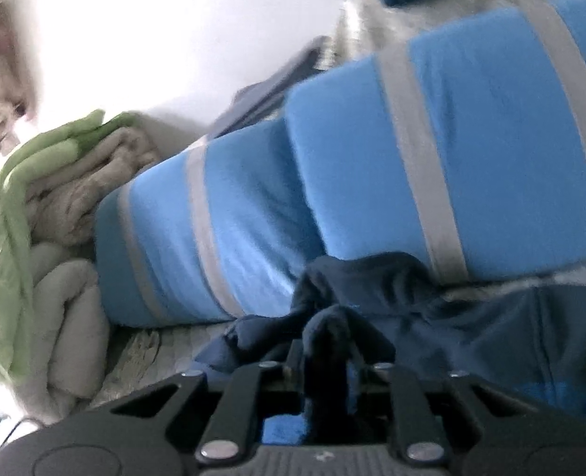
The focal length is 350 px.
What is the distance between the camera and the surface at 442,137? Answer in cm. roughly 37.1 cm
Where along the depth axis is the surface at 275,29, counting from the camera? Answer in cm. roughly 71.2 cm
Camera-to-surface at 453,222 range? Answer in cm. roughly 38.8 cm
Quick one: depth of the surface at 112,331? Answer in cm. roughly 76.1 cm
